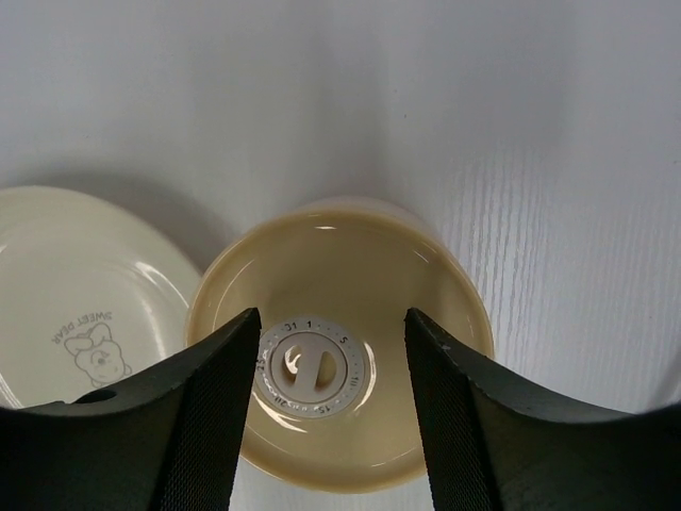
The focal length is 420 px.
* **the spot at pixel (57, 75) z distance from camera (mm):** 210
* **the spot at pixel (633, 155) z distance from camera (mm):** 189
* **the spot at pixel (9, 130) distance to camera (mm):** 220
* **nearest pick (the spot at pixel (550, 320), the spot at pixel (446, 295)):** spot at pixel (446, 295)
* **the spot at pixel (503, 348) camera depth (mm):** 218
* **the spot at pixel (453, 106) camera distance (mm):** 192
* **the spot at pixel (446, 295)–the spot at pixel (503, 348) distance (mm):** 96
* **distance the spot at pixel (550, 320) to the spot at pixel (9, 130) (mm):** 302
